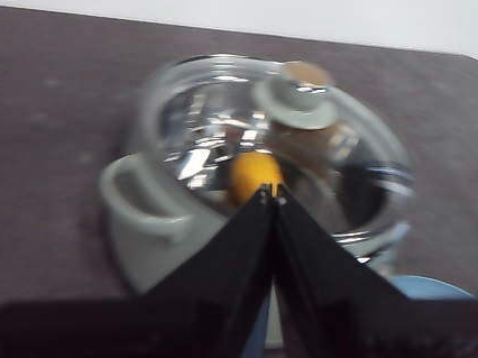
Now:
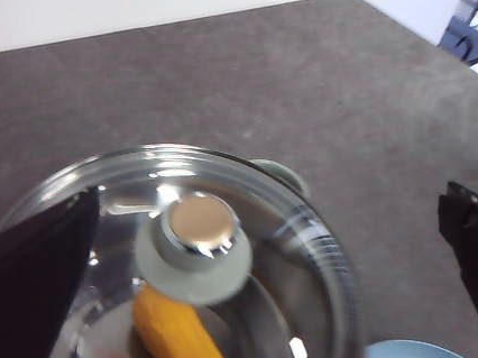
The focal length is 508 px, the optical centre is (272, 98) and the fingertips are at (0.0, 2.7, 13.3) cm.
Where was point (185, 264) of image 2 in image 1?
[289, 96]
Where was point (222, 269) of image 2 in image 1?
[311, 114]
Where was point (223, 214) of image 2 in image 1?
[323, 77]
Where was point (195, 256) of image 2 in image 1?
[298, 90]
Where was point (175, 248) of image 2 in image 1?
[286, 85]
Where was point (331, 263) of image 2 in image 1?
[398, 180]
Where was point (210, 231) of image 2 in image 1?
[312, 80]
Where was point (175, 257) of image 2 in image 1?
[284, 92]
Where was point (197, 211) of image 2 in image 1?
[305, 69]
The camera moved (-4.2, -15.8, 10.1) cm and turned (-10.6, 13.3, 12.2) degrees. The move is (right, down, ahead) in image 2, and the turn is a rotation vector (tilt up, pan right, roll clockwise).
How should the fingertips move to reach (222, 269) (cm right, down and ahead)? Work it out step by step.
Match in image 1: (311, 114)
Lens distortion: small
Corrected for the turn = (311, 114) rotated by (10.6, -13.3, -12.2) degrees = (185, 23)
Shift in y = 23 - 269 = -246 px
Pixels from centre = 23 - 98 = -75 px
Depth = (focal length · move down - pixels from centre · move ahead) / shift = (508 · (-15.8) - (-75) · 10.1) / (-246) = (-8026.4 - (-757.5)) / (-246) = -7268.9 / (-246) = 29.5 cm
Right of the camera = (x - centre x) · depth / focal length = (222 - 272) · 29.5 / 508 = -2.9 cm
Down from the camera = (y - centre y) · depth / focal length = (269 - 98) · 29.5 / 508 = 9.9 cm
Offset = (right, down, depth) - fingertips = (-2.9, 9.9, 29.5) - (0.0, 2.7, 13.3) = (-2.9, 7.2, 16.2) cm
Would the fingertips close on that exact spot? no
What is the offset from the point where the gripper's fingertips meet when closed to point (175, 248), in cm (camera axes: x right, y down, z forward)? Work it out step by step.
Match in image 1: (286, 85)
Lens distortion: small
Corrected for the turn = (286, 85) rotated by (10.6, -13.3, -12.2) degrees = (153, -1)
Shift in y = -1 - 248 = -249 px
Pixels from centre = -1 - 98 = -99 px
Depth = (focal length · move down - pixels from centre · move ahead) / shift = (508 · (-15.8) - (-99) · 10.1) / (-249) = (-8026.4 - (-999.9)) / (-249) = -7026.5 / (-249) = 28.2 cm
Right of the camera = (x - centre x) · depth / focal length = (175 - 272) · 28.2 / 508 = -5.4 cm
Down from the camera = (y - centre y) · depth / focal length = (248 - 98) · 28.2 / 508 = 8.3 cm
Offset = (right, down, depth) - fingertips = (-5.4, 8.3, 28.2) - (0.0, 2.7, 13.3) = (-5.4, 5.6, 14.9) cm
Would the fingertips close on that exact spot? no
